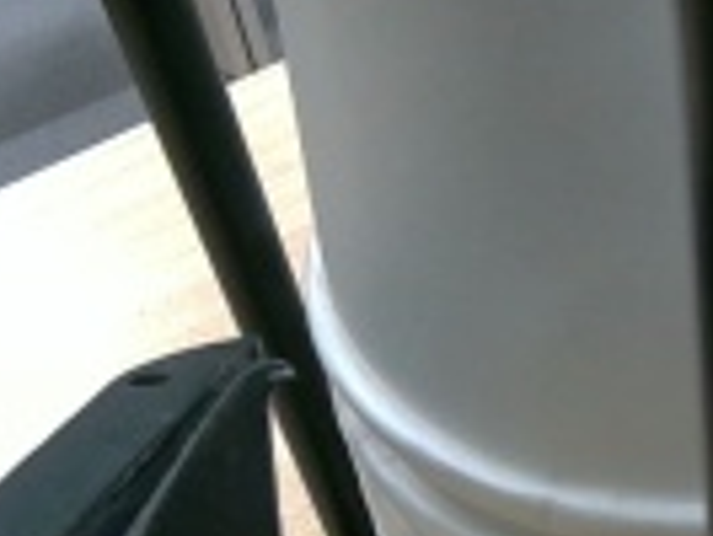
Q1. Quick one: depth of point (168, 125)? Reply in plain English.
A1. The camera is 10.4 cm from point (168, 125).

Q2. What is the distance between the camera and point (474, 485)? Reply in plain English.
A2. Roughly 8.0 cm from the viewpoint.

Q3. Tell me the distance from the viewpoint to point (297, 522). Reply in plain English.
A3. Roughly 16.3 cm.

